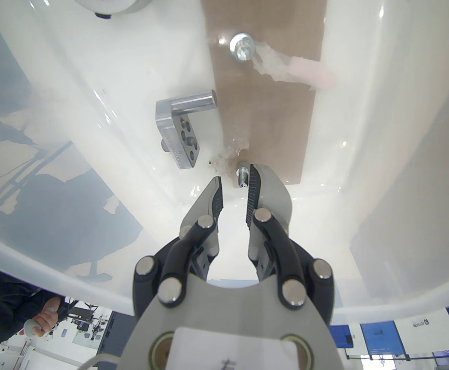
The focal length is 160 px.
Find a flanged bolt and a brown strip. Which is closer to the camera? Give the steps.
Flanged bolt: pixel (242, 47), depth ≈ 8.7 cm
Brown strip: pixel (269, 123), depth ≈ 11.7 cm
Depths: 8.7 < 11.7
Closer: flanged bolt
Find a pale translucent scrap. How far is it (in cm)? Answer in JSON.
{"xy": [302, 71], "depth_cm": 9.6}
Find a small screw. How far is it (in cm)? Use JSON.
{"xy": [242, 174], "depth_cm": 13.0}
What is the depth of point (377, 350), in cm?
249.3
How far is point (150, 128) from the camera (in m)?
0.118
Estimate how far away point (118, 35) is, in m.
0.083
